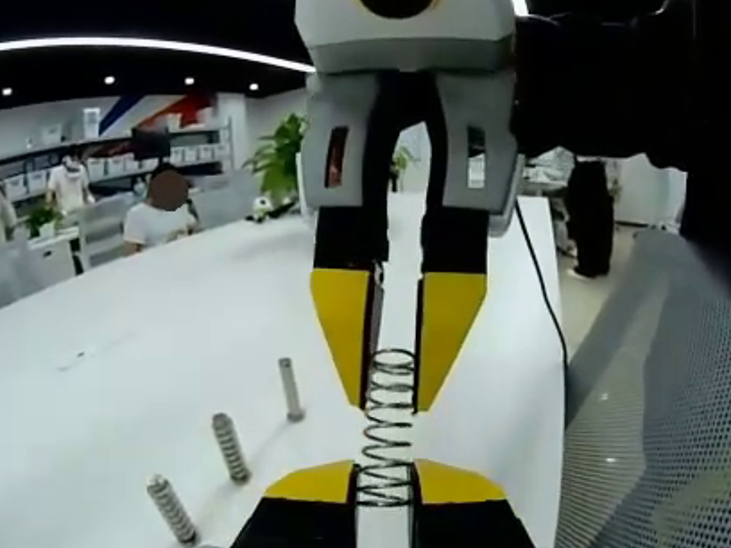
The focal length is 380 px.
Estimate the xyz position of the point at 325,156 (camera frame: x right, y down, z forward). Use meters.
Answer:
(-0.015, -0.044, 0.136)

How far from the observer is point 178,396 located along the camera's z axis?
1.130ft

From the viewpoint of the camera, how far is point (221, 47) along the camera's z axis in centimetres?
396.4

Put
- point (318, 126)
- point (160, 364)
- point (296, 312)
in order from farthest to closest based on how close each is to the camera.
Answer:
point (296, 312)
point (160, 364)
point (318, 126)

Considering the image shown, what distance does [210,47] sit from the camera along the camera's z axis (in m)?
3.842

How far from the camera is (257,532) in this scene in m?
0.064

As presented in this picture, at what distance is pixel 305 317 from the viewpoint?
524 mm

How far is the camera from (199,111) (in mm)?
5788

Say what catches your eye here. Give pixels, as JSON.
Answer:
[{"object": "curved light strip", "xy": [79, 42]}]

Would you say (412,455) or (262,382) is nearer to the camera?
(412,455)

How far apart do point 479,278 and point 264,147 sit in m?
0.903

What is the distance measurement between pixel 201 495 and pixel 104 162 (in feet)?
18.687

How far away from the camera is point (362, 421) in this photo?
302 millimetres

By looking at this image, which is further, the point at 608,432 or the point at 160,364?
the point at 160,364

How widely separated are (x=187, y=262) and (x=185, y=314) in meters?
0.402

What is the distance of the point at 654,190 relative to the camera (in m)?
3.647

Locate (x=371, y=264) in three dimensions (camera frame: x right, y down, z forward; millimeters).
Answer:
(2, -3, 127)

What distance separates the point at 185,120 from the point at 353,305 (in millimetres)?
6828
